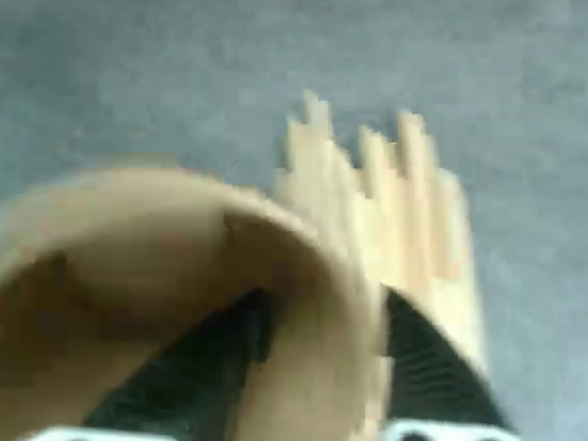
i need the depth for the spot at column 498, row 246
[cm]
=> 14.8 cm
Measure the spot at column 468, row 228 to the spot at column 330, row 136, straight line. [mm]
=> 56 mm
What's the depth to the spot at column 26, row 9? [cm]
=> 16.7 cm
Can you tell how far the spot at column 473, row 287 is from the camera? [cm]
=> 14.8 cm
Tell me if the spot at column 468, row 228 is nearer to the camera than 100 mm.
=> No
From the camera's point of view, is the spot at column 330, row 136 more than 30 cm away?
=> No
